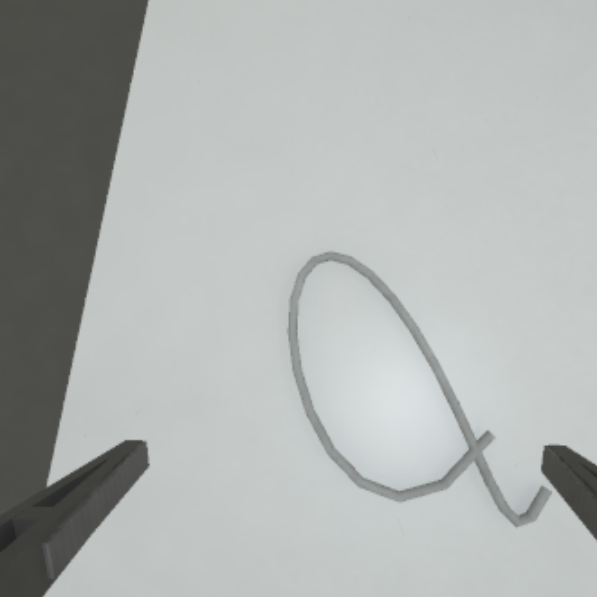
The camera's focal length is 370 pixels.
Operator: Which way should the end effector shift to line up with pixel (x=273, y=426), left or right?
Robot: Left
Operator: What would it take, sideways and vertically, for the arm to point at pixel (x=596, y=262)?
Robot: Right 12.6 cm, up 4.6 cm
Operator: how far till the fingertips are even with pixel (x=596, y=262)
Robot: 9.3 cm
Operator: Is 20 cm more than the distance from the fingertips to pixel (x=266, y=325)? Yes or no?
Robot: Yes
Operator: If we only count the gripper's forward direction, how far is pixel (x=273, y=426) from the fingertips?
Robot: 7.6 cm
